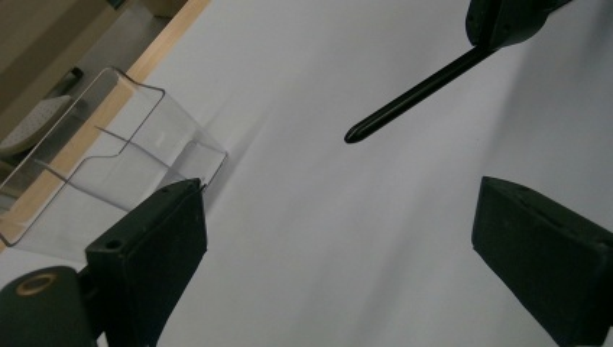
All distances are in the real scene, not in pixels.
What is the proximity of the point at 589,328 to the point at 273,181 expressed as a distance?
21.7 cm

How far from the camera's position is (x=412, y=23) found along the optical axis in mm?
290

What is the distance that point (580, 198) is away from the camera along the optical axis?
180mm

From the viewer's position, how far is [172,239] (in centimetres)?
7.6

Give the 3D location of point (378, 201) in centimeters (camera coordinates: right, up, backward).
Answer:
(5.0, -2.0, -22.2)

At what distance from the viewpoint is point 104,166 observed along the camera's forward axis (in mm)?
199

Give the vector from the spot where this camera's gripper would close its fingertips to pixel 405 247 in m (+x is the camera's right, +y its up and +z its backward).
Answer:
(0.054, -0.040, -0.087)

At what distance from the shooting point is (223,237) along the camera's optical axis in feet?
0.825

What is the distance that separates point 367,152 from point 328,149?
3.3cm

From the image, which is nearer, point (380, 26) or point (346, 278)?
point (346, 278)

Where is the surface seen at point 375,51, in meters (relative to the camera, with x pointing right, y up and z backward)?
(0.063, 0.113, -0.291)

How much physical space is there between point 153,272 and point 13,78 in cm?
145.7

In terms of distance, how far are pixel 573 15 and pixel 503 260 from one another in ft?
0.831

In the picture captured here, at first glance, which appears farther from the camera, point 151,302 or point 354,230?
point 354,230

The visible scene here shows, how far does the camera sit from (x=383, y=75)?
0.273 metres

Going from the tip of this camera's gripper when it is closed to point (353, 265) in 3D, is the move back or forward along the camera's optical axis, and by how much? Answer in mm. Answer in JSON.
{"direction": "forward", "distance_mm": 93}

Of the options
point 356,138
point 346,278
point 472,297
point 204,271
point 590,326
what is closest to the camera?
point 590,326

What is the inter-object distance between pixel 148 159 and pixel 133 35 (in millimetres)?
2067

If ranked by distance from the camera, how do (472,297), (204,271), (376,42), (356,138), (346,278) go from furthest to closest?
(376,42)
(204,271)
(346,278)
(472,297)
(356,138)

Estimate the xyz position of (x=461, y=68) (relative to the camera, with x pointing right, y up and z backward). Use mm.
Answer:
(71, 48, -143)

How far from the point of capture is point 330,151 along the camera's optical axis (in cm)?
25.6

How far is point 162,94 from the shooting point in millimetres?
222

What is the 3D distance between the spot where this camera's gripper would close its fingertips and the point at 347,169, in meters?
0.131

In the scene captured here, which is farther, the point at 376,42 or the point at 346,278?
the point at 376,42

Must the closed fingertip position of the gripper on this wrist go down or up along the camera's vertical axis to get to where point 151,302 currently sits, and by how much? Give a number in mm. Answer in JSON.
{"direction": "down", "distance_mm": 21}

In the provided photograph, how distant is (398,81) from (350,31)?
0.089 meters

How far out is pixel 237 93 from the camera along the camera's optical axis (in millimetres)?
329
